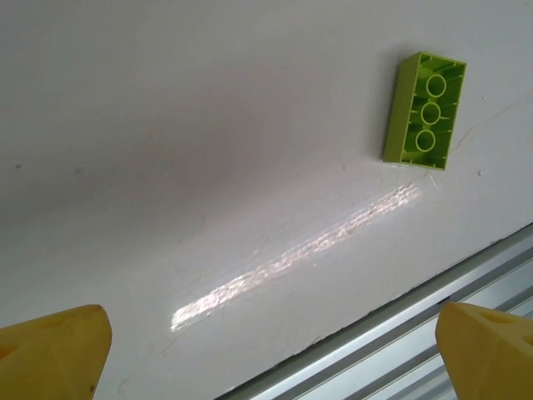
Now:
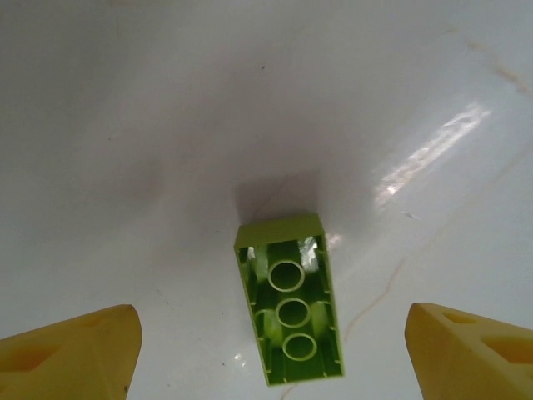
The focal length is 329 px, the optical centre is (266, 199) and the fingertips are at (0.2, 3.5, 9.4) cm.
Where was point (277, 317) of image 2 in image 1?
[421, 113]
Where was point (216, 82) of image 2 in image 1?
out of view
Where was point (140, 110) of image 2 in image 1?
out of view
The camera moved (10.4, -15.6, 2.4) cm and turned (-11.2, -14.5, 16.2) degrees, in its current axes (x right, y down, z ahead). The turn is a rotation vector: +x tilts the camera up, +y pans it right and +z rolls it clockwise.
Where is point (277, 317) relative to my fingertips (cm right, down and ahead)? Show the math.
Match in image 1: (421, 113)
Lens distortion: small
Corrected for the turn = (421, 113) rotated by (11.2, 14.5, -16.2) degrees = (509, -49)
Shift in y = -49 − 317 = -366 px
Pixels from centre = -49 − 199 = -248 px
Depth = (focal length × move down − pixels from centre × move ahead) / shift = (329 × (-15.6) − (-248) × 2.4) / (-366) = (-5132.4 − (-595.2)) / (-366) = -4537.2 / (-366) = 12.4 cm
Right of the camera = (x − centre x) × depth / focal length = (277 − 266) × 12.4 / 329 = 0.4 cm
Down from the camera = (y − centre y) × depth / focal length = (317 − 199) × 12.4 / 329 = 4.4 cm
Offset = (right, down, depth) − fingertips = (0.4, 4.4, 12.4) − (0.2, 3.5, 9.4) = (0.2, 0.9, 3.0) cm
Between the fingers? no
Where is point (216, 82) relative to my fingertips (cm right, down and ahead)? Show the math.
Match in image 1: out of view, so can't triangulate
Depth by eye ≈ 11.8 cm
Right of the camera = (x − centre x) × depth / focal length = (216 − 266) × 11.8 / 329 = -1.8 cm
Down from the camera = (y − centre y) × depth / focal length = (82 − 199) × 11.8 / 329 = -4.2 cm
Offset = (right, down, depth) − fingertips = (-1.8, -4.2, 11.8) − (0.2, 3.5, 9.4) = (-2.0, -7.7, 2.4) cm
Between the fingers? no
